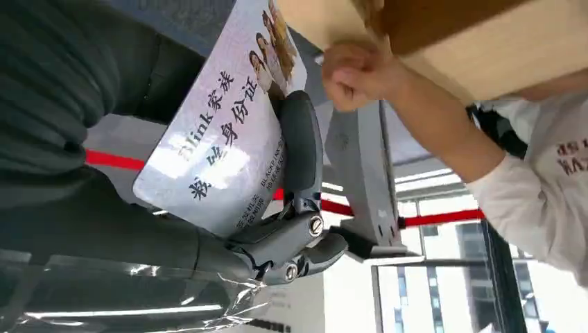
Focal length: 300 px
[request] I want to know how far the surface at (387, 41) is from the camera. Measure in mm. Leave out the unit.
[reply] 212
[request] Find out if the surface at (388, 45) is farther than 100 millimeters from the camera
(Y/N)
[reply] Y
